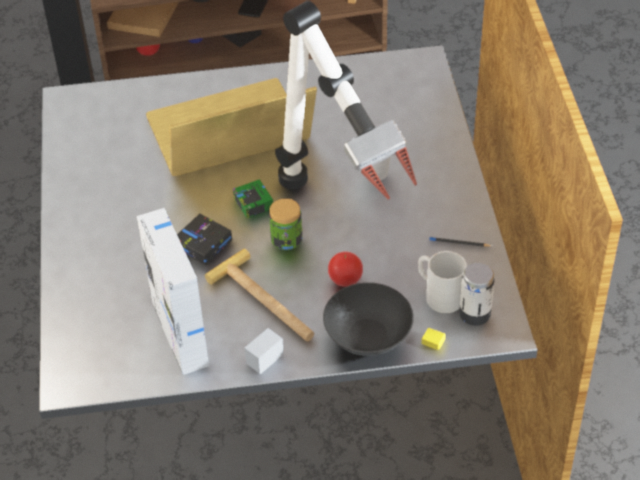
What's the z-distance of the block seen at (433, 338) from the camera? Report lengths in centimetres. 281 centimetres
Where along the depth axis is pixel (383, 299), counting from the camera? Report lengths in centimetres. 287 centimetres
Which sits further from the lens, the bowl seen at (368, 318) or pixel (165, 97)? Pixel (165, 97)
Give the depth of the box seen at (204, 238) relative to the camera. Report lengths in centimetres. 300 centimetres
